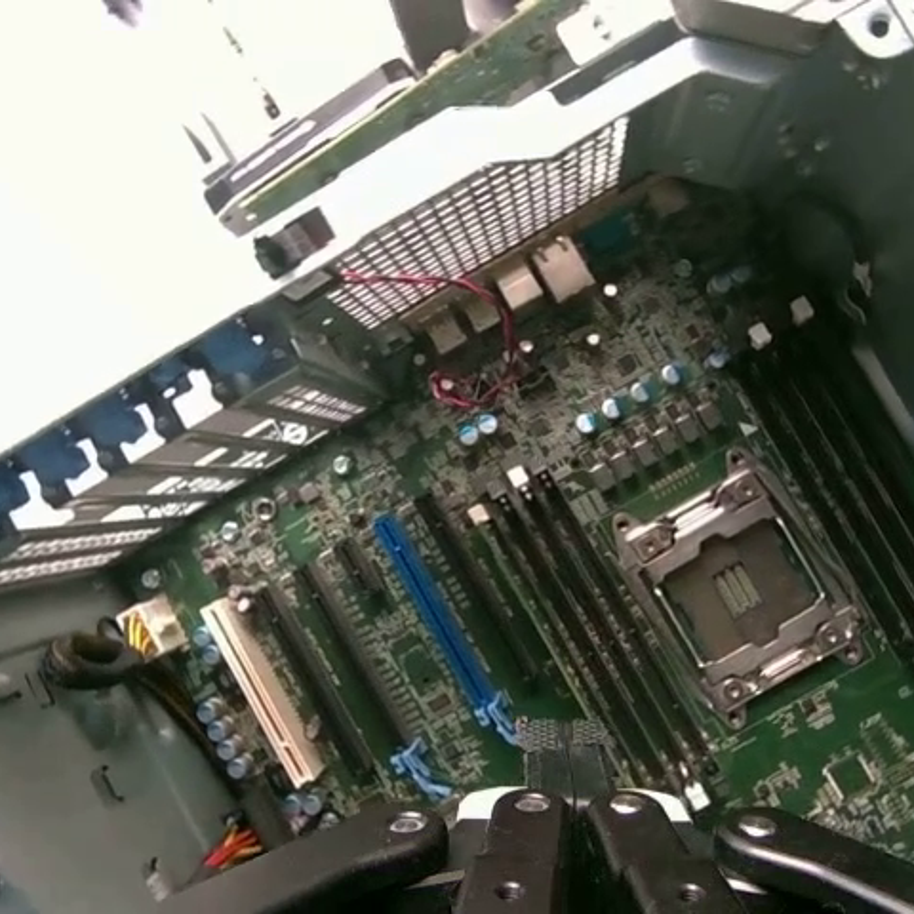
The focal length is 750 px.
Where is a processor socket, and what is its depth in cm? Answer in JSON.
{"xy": [745, 608], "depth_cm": 31.7}
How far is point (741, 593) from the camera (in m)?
0.318
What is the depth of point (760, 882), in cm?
8.8
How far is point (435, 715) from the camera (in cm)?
32.6
